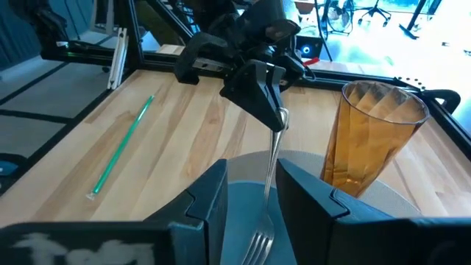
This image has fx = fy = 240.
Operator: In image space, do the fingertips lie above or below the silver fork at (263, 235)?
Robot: The fingertips appear above the silver fork at (263, 235) in the camera image.
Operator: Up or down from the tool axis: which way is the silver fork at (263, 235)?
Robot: It's down.
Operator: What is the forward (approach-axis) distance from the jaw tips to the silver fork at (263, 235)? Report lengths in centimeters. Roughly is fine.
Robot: Something like 12 cm.
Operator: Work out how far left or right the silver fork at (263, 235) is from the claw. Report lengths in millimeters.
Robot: Maybe 24 mm right.
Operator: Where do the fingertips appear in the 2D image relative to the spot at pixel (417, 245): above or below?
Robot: In the 2D image, the fingertips are above the spot at pixel (417, 245).
